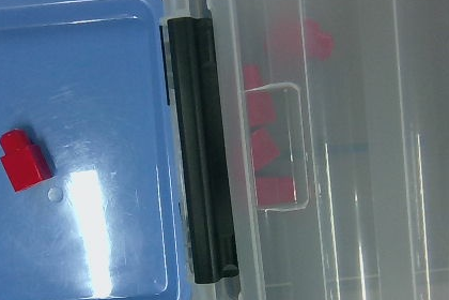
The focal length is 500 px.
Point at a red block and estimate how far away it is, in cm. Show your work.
Location: (26, 167)
Edges: (10, 131), (34, 183)
Size in pixels = √((34 − 10)² + (183 − 131)²) = 57 px
True size ≈ 5.7 cm
Depth = focal length × true size ÷ size in pixels = 500 × 5.7 ÷ 57 = 50.0 cm
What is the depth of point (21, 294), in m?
0.524
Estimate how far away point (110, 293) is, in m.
0.522
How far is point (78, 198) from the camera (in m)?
0.513
